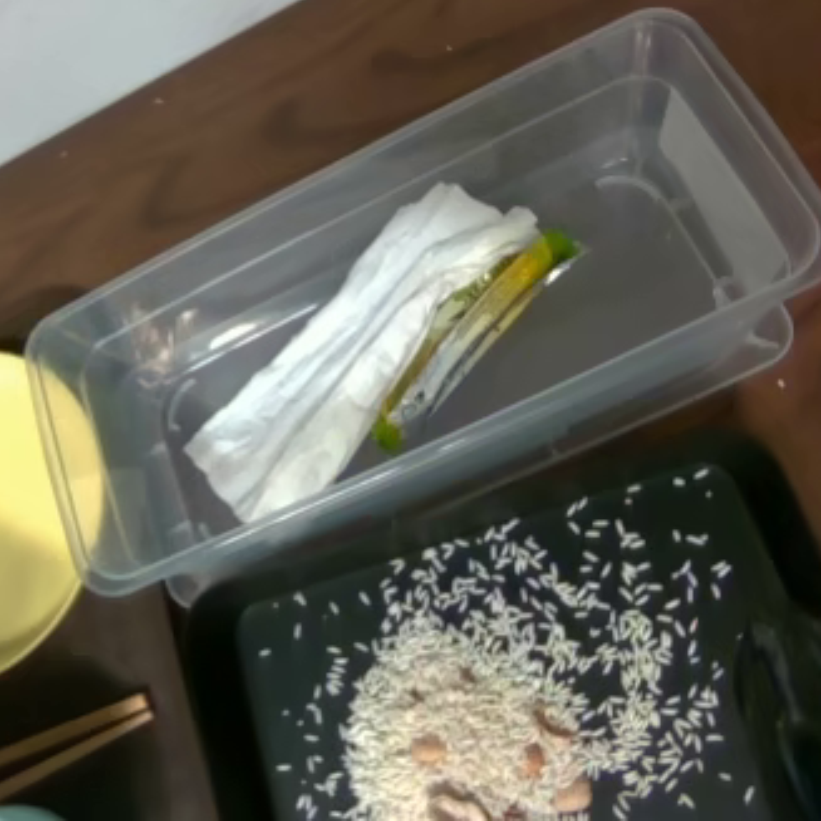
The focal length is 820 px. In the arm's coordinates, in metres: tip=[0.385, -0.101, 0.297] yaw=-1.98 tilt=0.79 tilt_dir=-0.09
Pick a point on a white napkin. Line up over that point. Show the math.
White napkin: pixel (272, 445)
Where the gripper would land: (528, 641)
Offset right in the image ~ -0.117 m
Offset up in the image ~ 0.092 m
Image right, in the arm's axes = (cos(yaw), sin(yaw)) = (cos(-1.98), sin(-1.98)) = (-0.398, -0.917)
Image up, in the arm's axes = (-sin(yaw), cos(yaw)) = (0.917, -0.398)
Move = offset right * image right + offset up * image up = -0.117 * (-0.398, -0.917) + 0.092 * (0.917, -0.398) = (0.131, 0.071) m
Target = tip + move = (0.385, -0.101) + (0.131, 0.071) = (0.516, -0.030) m
Distance to move = sqrt(0.131**2 + 0.071**2) = 0.149 m
Lined up before the move (within 0.02 m)? 0.149 >= 0.02, so no
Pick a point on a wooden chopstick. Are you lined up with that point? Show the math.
Wooden chopstick: pixel (126, 706)
Where the gripper would land: (528, 641)
Offset right in the image ~ -0.202 m
Offset up in the image ~ -0.034 m
Image right, in the arm's axes = (cos(yaw), sin(yaw)) = (cos(-1.98), sin(-1.98)) = (-0.398, -0.917)
Image up, in the arm's axes = (-sin(yaw), cos(yaw)) = (0.917, -0.398)
Move = offset right * image right + offset up * image up = -0.202 * (-0.398, -0.917) + (-0.034) * (0.917, -0.398) = (0.049, 0.199) m
Target = tip + move = (0.385, -0.101) + (0.049, 0.199) = (0.434, 0.098) m
Distance to move = sqrt(0.049**2 + 0.199**2) = 0.205 m
Lined up (within 0.02 m)? 0.205 >= 0.02, so no
